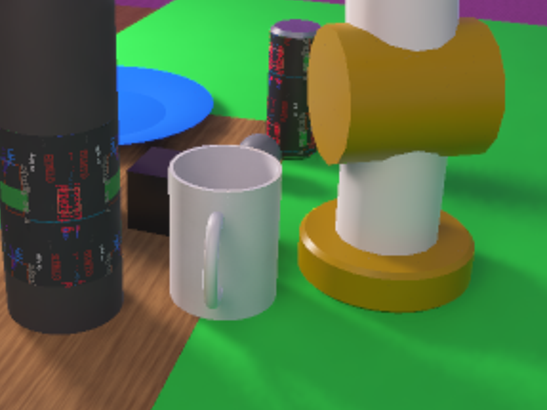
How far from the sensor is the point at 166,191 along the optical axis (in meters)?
0.785

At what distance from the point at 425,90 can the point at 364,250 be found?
13.9 centimetres

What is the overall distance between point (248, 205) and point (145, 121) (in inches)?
15.67

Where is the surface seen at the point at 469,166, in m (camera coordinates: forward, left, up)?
(0.962, -0.194, 0.039)

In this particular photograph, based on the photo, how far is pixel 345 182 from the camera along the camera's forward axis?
0.723m

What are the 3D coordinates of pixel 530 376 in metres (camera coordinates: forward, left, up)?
(0.660, -0.171, -0.114)

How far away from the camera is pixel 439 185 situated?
2.354ft

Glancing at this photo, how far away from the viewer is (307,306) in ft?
2.366

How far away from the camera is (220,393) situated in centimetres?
62.2

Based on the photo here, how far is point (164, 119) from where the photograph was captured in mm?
1030

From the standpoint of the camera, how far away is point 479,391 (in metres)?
0.642

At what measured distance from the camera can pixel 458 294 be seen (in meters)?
0.735

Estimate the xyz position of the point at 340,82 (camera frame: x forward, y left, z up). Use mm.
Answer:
(663, -46, 85)

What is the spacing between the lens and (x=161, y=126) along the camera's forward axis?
0.999 meters
